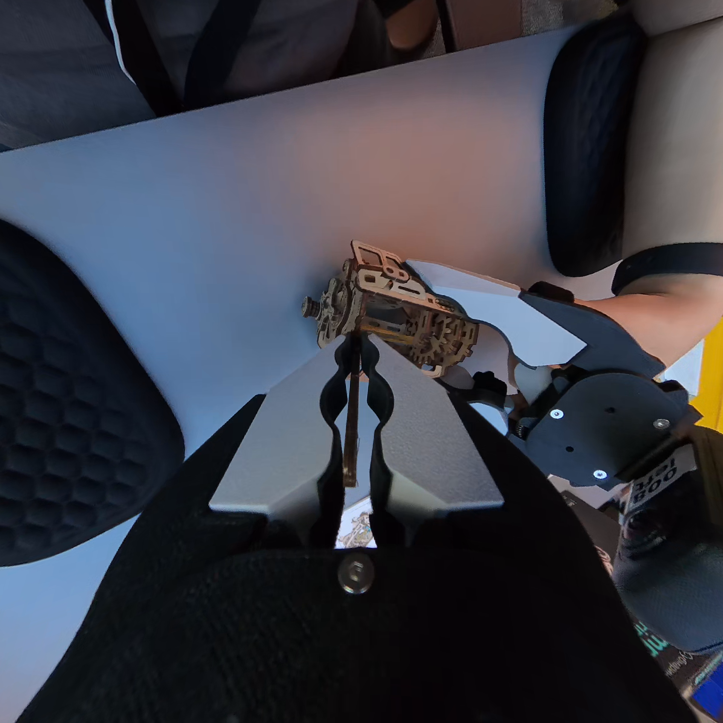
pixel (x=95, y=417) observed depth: 165 mm
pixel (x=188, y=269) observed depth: 178 mm
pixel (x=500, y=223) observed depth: 253 mm
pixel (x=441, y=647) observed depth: 42 mm
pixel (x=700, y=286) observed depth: 186 mm
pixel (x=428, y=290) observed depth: 170 mm
